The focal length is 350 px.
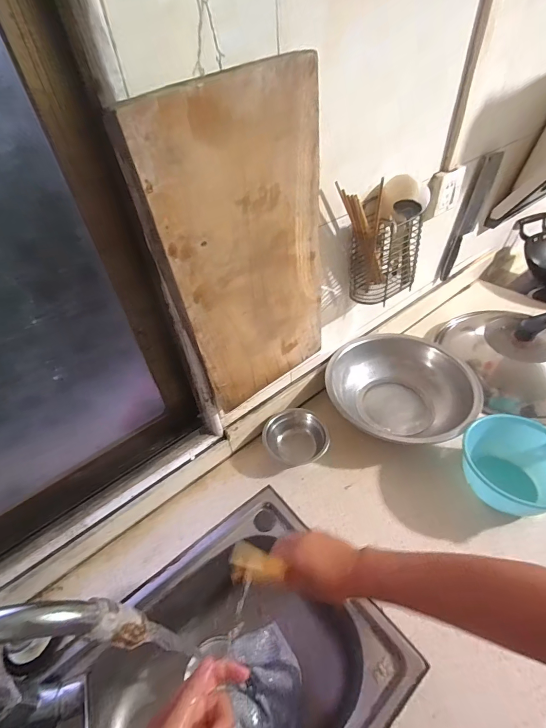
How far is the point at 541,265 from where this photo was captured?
1.101m

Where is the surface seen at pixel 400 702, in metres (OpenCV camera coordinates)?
(0.169, 0.450, 0.470)

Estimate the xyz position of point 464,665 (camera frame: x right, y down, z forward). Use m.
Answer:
(0.262, 0.415, 0.485)

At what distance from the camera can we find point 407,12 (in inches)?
19.78

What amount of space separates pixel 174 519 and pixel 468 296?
42.13 inches

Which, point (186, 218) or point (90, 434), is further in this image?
point (90, 434)

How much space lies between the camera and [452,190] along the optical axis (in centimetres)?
77.4

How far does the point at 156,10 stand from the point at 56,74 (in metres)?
0.116

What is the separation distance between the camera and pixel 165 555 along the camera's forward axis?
2.061 feet

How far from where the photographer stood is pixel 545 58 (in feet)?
2.572

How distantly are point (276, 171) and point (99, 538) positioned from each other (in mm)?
657

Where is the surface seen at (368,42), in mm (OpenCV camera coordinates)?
(132, -443, 486)

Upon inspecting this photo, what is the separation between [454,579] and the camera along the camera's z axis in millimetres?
351

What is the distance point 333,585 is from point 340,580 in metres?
0.011

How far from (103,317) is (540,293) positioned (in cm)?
138.0

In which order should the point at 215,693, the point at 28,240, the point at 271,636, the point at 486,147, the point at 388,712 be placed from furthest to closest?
the point at 486,147
the point at 271,636
the point at 388,712
the point at 28,240
the point at 215,693

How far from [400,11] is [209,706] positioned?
87.9 cm

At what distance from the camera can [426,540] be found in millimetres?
597

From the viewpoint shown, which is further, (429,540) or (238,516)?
(238,516)

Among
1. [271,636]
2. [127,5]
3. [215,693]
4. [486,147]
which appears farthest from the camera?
[486,147]

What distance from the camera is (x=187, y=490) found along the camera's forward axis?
0.712m

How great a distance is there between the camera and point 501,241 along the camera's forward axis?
1.210 meters

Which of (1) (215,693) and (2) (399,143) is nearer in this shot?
(1) (215,693)
